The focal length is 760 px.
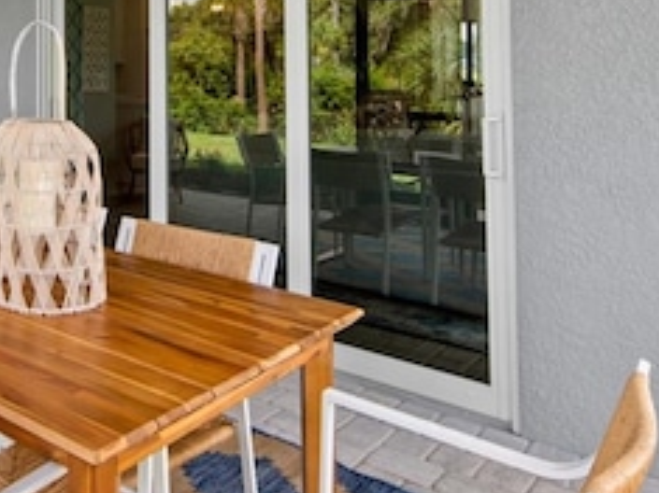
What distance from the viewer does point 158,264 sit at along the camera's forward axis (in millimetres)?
2172

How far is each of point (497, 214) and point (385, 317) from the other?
0.68m

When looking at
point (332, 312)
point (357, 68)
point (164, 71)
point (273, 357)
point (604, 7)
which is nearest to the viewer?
point (273, 357)

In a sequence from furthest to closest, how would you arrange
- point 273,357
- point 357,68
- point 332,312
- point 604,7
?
point 357,68 → point 604,7 → point 332,312 → point 273,357

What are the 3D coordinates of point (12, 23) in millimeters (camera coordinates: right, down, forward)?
(-1884, -1323, 4181)

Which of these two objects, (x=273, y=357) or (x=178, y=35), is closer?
(x=273, y=357)

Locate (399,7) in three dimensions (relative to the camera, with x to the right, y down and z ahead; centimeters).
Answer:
(27, -96, 311)

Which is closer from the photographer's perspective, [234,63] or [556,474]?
[556,474]

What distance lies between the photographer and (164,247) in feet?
7.55

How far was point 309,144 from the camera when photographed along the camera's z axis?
3.40 metres

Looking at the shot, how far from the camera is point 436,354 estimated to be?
10.9ft

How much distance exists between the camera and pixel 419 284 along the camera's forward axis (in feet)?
10.9

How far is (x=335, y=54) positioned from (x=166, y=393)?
2210mm

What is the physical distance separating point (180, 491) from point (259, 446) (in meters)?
0.43

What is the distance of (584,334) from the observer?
2967 mm

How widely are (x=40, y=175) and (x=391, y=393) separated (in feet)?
7.01

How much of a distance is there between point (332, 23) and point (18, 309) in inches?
80.6

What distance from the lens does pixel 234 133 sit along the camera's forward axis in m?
3.66

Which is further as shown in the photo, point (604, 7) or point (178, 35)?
point (178, 35)

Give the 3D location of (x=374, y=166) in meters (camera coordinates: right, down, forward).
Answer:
(0.16, -0.34, 3.29)

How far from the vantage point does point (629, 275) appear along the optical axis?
9.39 feet

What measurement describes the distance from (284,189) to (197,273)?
1.46m

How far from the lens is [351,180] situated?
335 cm
